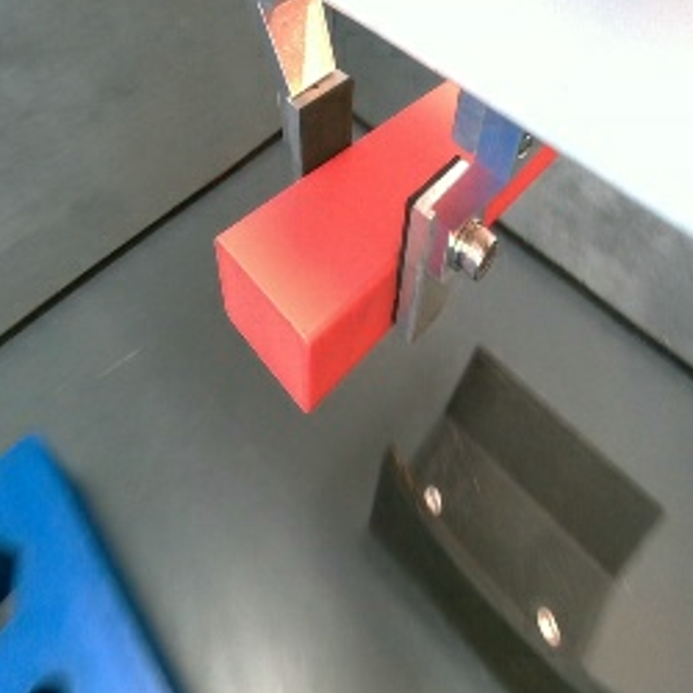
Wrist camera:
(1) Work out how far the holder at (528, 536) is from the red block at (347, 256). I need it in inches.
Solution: ~7.7 inches
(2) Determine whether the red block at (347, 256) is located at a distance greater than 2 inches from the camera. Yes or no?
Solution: Yes.
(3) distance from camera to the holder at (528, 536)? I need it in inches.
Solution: Approximately 10.0 inches.
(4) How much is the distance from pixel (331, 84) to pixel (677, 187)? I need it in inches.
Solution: roughly 4.0 inches
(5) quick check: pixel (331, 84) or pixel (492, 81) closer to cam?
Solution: That's pixel (492, 81).
